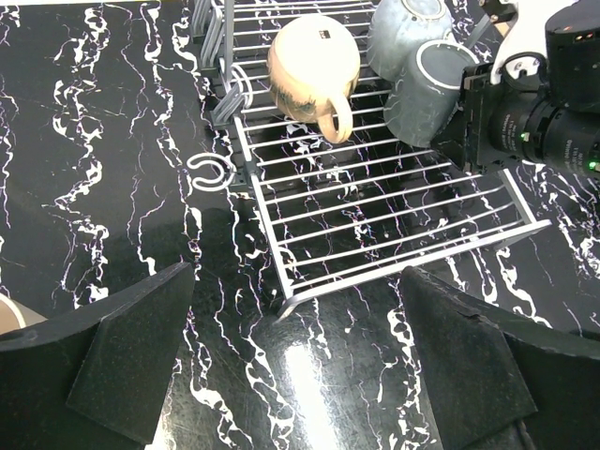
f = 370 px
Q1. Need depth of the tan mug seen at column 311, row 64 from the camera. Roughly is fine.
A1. 36 centimetres

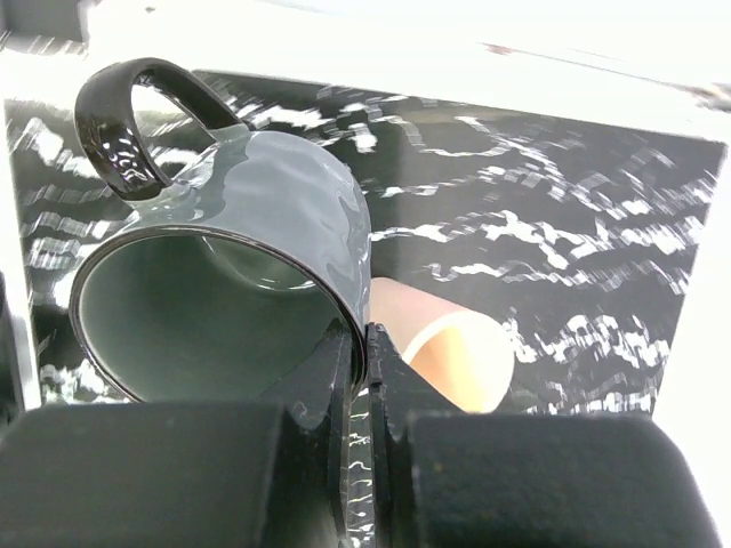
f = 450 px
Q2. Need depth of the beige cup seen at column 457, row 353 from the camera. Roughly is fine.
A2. 32 centimetres

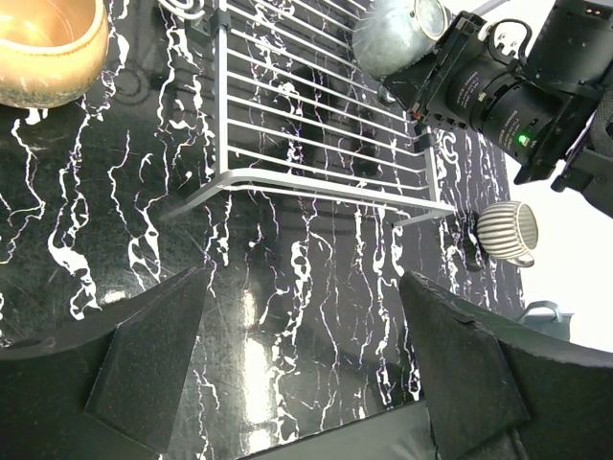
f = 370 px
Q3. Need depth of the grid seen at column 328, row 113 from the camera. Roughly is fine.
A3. 48 centimetres

